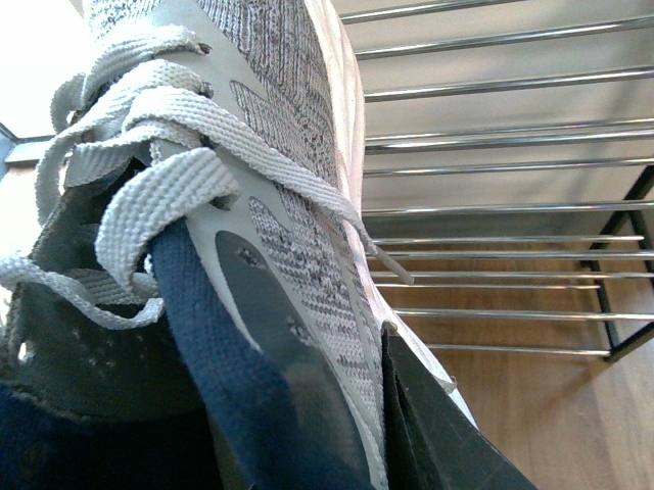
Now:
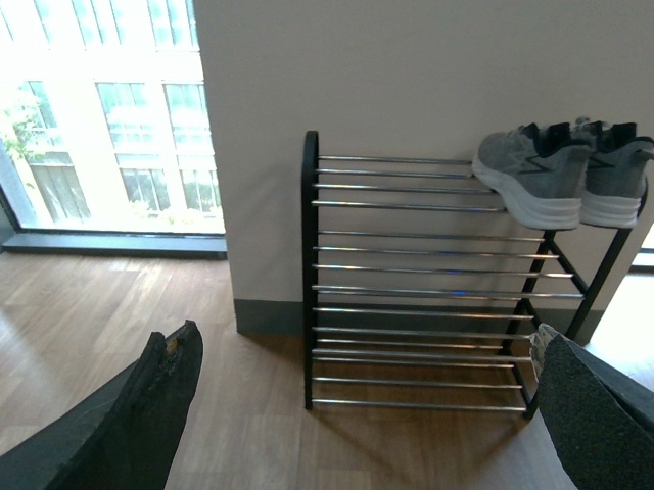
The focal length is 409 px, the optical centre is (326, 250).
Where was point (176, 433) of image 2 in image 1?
on the gripper
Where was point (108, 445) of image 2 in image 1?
on the gripper
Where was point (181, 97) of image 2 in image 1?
out of view
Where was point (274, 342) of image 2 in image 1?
hidden
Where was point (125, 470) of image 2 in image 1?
on the gripper
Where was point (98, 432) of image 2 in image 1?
on the gripper
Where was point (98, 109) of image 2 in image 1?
out of view
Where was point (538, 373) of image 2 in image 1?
on the gripper
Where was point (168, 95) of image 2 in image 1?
out of view
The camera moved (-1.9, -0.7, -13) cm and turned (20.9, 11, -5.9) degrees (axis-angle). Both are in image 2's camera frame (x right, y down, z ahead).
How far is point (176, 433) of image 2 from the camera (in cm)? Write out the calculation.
Match in image 1: it moves with the camera, so can't triangulate
Depth ≈ 8.7 cm
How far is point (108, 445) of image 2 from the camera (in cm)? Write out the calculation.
Match in image 1: it moves with the camera, so can't triangulate
Depth ≈ 6.4 cm
